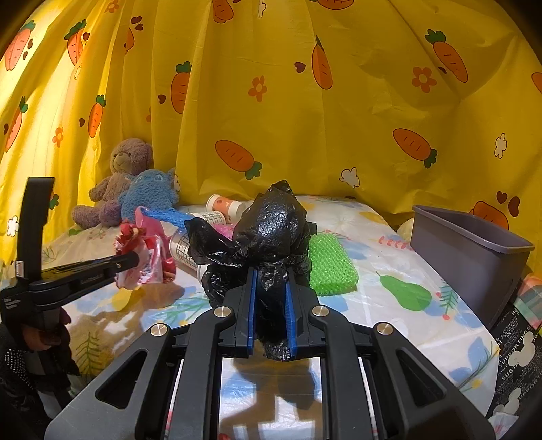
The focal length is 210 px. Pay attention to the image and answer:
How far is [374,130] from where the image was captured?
522 mm

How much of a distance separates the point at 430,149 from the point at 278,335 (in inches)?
26.87

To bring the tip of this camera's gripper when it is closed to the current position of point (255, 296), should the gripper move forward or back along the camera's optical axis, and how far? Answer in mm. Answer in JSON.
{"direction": "back", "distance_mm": 41}

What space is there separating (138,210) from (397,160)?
2.250ft

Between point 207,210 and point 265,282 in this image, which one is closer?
point 265,282

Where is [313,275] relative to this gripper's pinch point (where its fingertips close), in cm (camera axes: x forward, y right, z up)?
(13.0, 5.5, -3.3)

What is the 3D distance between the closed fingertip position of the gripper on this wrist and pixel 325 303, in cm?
13.8

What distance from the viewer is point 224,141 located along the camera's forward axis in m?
0.61

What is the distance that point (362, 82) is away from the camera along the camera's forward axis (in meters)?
0.48

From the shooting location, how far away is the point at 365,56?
43.6cm

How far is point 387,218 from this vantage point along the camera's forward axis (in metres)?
0.58

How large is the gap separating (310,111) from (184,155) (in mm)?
370

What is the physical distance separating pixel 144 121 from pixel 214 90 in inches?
12.58

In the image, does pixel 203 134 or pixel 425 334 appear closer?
pixel 425 334

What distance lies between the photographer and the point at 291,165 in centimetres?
57.3

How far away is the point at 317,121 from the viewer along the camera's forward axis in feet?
1.54

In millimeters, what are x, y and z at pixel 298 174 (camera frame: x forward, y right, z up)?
(581, 82, 133)

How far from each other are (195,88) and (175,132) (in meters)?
0.18

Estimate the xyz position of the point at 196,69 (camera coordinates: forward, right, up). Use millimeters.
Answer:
(442, -202, 422)

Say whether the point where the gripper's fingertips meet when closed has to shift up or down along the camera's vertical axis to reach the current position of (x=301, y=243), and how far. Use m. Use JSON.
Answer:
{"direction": "up", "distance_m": 0.023}

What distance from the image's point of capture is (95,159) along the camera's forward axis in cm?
60.8

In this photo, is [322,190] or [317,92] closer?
[317,92]

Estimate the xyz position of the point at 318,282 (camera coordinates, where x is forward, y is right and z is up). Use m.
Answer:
(0.244, 0.060, -0.074)

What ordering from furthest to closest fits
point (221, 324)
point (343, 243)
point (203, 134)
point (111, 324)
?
point (203, 134) → point (343, 243) → point (111, 324) → point (221, 324)

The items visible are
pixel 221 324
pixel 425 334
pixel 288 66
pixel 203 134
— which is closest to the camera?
pixel 221 324

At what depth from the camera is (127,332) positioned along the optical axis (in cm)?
17.8

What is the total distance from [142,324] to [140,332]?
14 millimetres
